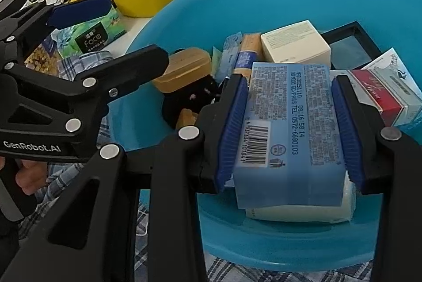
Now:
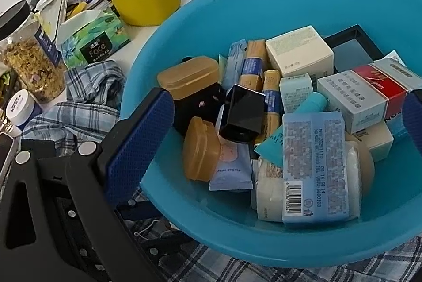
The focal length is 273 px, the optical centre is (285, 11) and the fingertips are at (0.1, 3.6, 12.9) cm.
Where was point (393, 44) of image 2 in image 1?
[392, 42]
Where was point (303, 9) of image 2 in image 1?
[302, 2]
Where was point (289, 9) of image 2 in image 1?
[288, 3]
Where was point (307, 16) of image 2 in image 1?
[305, 10]
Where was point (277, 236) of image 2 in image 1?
[264, 235]
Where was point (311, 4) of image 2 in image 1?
out of view
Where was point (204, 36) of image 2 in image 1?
[199, 28]
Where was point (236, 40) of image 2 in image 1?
[232, 33]
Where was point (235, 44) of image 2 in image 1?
[230, 37]
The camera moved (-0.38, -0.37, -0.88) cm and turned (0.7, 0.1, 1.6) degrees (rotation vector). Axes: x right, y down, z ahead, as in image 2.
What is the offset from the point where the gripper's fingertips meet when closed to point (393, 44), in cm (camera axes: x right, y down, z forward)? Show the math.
In image 1: (392, 42)
Lens distortion: small
With the camera's turn undone = (392, 42) rotated by (-0.7, -0.1, -1.6) degrees = (392, 42)
Shift in y = 42 - 44 = -2 px, too small to triangulate
Depth by eye ≈ 31.7 cm
Right of the camera ≈ 13.4 cm
Down from the camera ≈ 4.0 cm
Offset = (right, down, depth) - fingertips = (13.4, 4.0, 31.7) - (0.1, 3.6, 12.9) = (13.3, 0.4, 18.8) cm
Would closing now pinch that exact spot? no
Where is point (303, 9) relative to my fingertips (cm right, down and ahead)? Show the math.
In image 1: (302, 2)
Lens distortion: small
With the camera's turn undone = (302, 2) rotated by (-0.7, -0.1, -1.6) degrees = (301, 5)
Shift in y = 5 - 9 = -4 px, too small to triangulate
Depth by eye ≈ 37.4 cm
Right of the camera ≈ 2.6 cm
Down from the camera ≈ -0.4 cm
Offset = (right, down, depth) - fingertips = (2.6, -0.4, 37.4) - (0.1, 3.6, 12.9) = (2.5, -4.0, 24.5) cm
Would closing now pinch that exact spot? no
